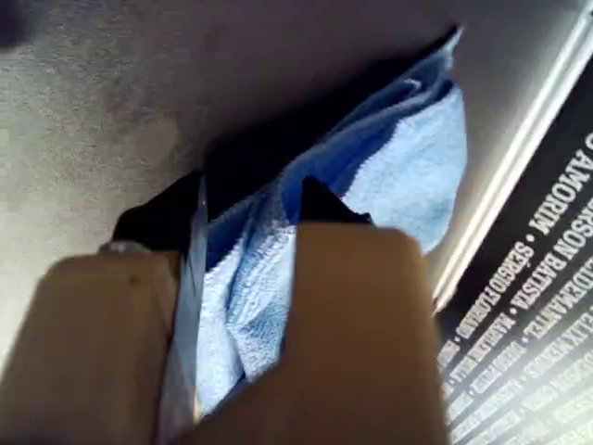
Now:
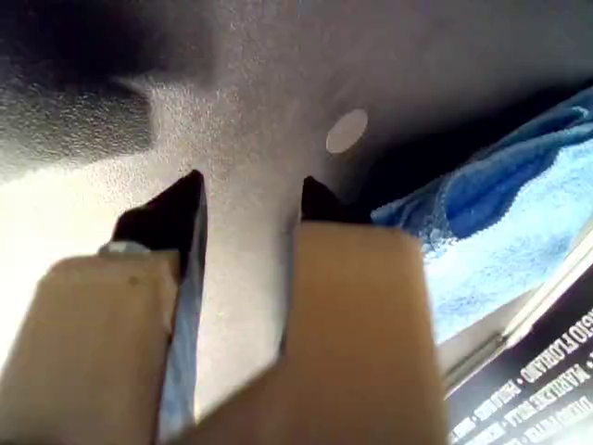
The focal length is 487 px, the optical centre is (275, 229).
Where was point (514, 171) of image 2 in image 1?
[359, 148]
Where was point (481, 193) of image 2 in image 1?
[329, 175]
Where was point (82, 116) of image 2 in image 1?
out of view
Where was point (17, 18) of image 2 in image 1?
out of view
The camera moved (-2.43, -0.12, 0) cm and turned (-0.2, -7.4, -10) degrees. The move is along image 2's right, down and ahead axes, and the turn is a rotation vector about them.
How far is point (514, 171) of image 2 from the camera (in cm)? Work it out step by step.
Same point in image 1: (359, 148)
Lens distortion: small
Corrected for the turn = (359, 148) rotated by (0.2, 7.4, 10) degrees = (439, 165)
Shift in x = 439 - 514 = -75 px
Pixels from centre = 439 - 275 = 164 px
Depth = (focal length * move right - pixels from centre * move ahead) / shift = (487 * (-2.43) - 164 * 0) / (-75) = (-1183.41 - 0) / (-75) = -1183.41 / (-75) = 15.8 cm
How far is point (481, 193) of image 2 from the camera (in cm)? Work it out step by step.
Same point in image 1: (329, 175)
Lens distortion: small
Corrected for the turn = (329, 175) rotated by (0.2, 7.4, 10) degrees = (403, 188)
Shift in x = 403 - 481 = -78 px
Pixels from centre = 403 - 275 = 128 px
Depth = (focal length * move right - pixels from centre * move ahead) / shift = (487 * (-2.43) - 128 * 0) / (-78) = (-1183.41 - 0) / (-78) = -1183.41 / (-78) = 15.2 cm
